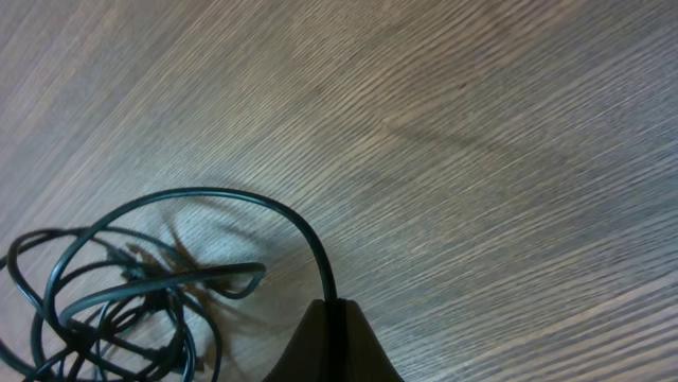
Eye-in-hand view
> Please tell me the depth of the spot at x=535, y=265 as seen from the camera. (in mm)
~166 mm
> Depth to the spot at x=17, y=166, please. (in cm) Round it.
~31 cm
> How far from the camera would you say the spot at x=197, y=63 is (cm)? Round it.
~24 cm
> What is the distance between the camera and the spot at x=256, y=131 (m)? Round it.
~0.22 m
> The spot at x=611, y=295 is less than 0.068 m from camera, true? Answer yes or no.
No
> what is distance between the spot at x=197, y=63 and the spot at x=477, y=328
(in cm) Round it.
~24 cm
